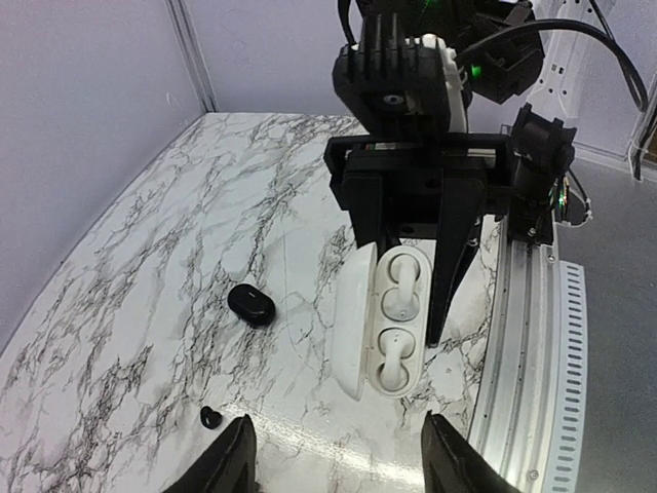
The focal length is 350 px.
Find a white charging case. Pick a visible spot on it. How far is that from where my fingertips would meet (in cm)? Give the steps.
Where the fingertips would meet: pixel (338, 433), depth ≈ 9.3 cm
White charging case: pixel (363, 281), depth ≈ 13.4 cm
Ahead = object depth - fingertip depth = 13.4 - 9.3 = 4.1 cm
Right of the fingertips ≈ 1.0 cm
Down from the fingertips ≈ -4.2 cm
Total distance = √(ahead² + right² + down²) = √(4.1² + 1.0² + (-4.2)²) = 6.0 cm
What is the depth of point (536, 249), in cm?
41.7
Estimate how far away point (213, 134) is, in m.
0.718
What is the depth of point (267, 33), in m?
0.645
